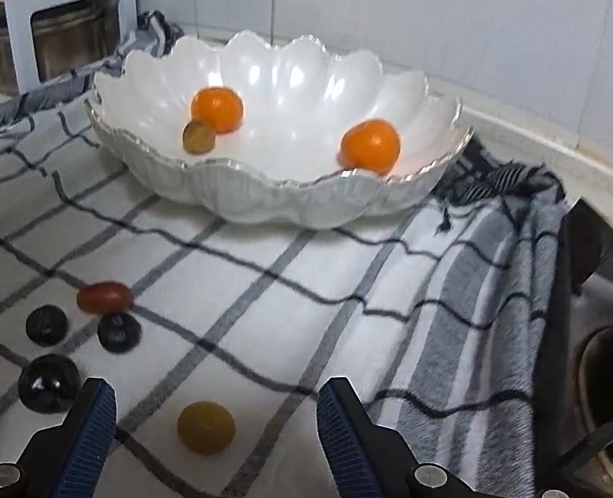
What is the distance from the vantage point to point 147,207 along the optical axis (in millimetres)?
295

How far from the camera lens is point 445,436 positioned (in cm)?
17.8

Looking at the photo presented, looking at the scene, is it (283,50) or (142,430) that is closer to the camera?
(142,430)

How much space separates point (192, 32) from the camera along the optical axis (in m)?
0.512

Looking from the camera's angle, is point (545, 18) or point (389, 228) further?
point (545, 18)

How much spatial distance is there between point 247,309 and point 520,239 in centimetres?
17.4

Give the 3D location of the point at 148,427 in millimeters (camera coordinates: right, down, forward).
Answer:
(-65, 77, 175)

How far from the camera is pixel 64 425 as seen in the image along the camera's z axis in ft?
0.278

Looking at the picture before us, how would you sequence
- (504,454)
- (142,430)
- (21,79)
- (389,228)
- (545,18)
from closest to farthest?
1. (504,454)
2. (142,430)
3. (389,228)
4. (545,18)
5. (21,79)

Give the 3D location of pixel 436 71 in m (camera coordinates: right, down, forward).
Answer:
(0.134, -0.173, 0.417)

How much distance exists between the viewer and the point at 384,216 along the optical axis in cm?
31.9

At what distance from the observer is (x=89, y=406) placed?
0.093 meters

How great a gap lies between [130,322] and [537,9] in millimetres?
413

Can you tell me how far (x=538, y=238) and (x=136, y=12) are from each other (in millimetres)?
549

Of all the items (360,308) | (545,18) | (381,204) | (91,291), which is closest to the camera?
(91,291)

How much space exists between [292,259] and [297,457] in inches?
5.01

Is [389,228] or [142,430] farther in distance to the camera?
[389,228]

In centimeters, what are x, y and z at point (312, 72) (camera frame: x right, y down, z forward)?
(1.1, -17.3, 42.8)

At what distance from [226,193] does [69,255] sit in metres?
0.107

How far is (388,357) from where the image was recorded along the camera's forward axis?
0.728ft

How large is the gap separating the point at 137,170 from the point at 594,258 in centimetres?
28.8

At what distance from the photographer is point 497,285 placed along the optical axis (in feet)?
0.867

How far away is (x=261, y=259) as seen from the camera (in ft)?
0.887
